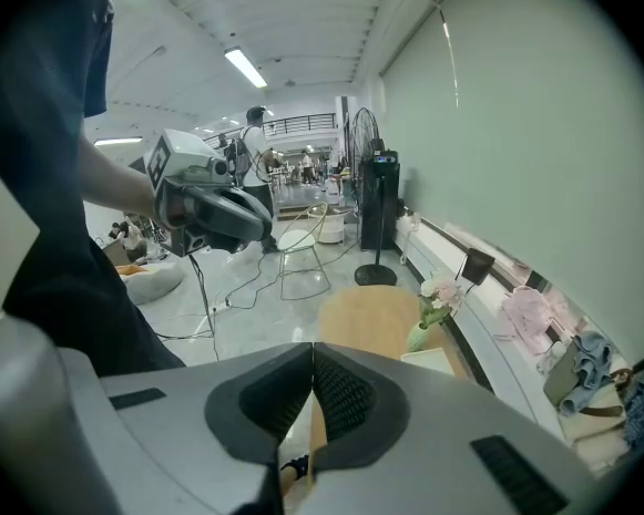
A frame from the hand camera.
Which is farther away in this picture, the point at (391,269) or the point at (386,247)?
the point at (386,247)
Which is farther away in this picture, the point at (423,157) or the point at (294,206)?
the point at (294,206)
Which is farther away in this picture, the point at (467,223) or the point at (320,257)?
the point at (320,257)
